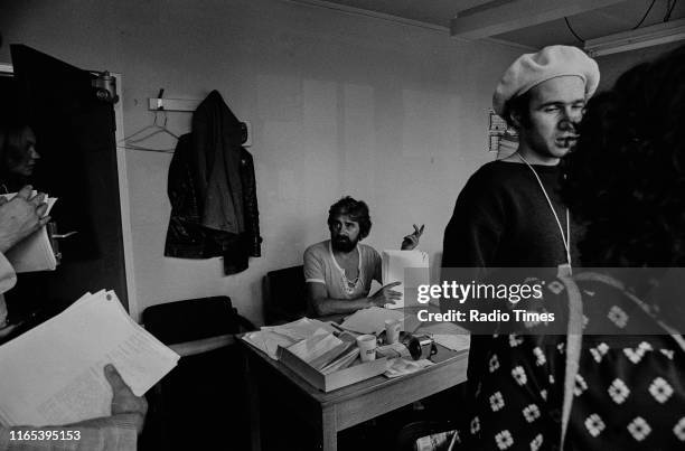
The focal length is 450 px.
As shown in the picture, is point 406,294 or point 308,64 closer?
point 406,294

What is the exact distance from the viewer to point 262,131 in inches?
127

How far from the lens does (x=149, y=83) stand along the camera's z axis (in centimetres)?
279

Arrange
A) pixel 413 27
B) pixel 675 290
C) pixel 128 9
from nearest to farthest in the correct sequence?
pixel 675 290
pixel 128 9
pixel 413 27

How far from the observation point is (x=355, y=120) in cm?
365

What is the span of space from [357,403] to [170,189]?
199cm

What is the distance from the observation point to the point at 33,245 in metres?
1.37

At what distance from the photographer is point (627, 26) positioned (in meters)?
4.19

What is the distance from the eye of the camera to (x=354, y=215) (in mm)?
2654

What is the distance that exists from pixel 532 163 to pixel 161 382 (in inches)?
89.3

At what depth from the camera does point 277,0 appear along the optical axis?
3160 millimetres

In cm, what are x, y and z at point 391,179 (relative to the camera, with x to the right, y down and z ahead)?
(43, -40, 393)

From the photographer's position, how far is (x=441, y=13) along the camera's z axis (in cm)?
368

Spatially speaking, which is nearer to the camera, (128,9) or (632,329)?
(632,329)

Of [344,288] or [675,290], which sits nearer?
[675,290]

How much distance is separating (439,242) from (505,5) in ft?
7.95

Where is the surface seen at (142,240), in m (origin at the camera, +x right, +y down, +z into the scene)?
(-1.28, 0.09, 2.87)

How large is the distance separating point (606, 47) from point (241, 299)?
161 inches

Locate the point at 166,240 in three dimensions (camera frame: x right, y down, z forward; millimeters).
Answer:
(-1162, 96, 2939)

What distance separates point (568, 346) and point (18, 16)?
3014 mm

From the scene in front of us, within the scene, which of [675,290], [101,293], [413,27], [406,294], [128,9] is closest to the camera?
[675,290]

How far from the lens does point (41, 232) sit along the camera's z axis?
138 centimetres

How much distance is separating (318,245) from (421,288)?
0.72 meters
